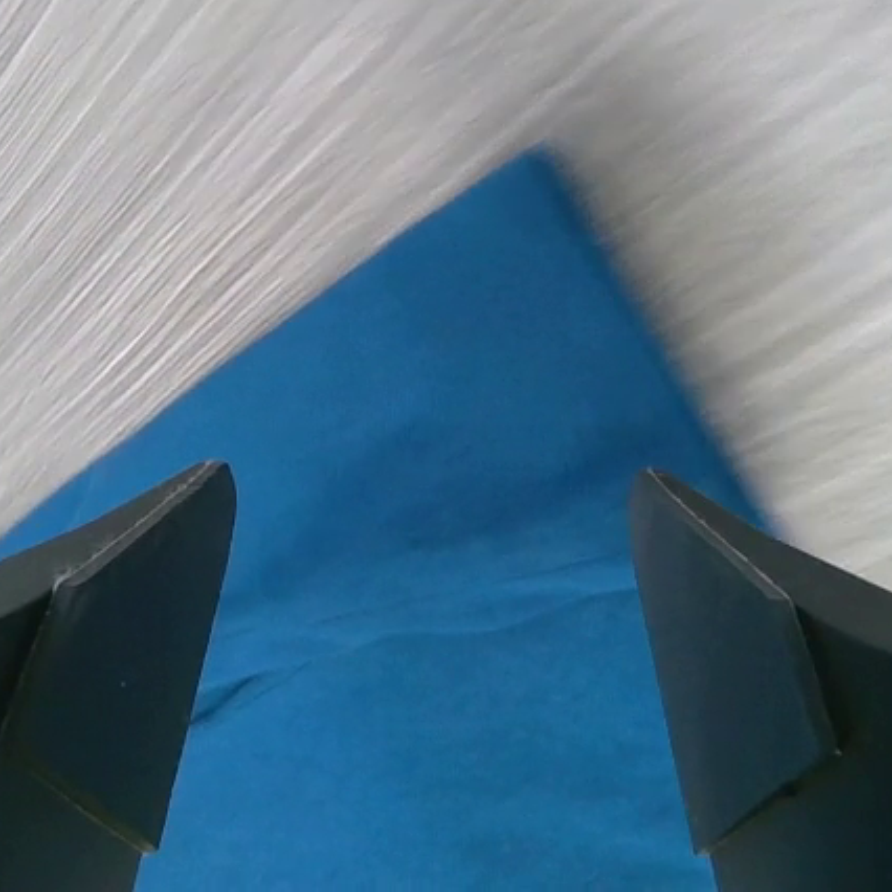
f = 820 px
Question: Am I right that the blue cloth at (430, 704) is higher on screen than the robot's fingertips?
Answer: No.

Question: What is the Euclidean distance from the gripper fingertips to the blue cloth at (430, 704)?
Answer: It measures 142 millimeters.

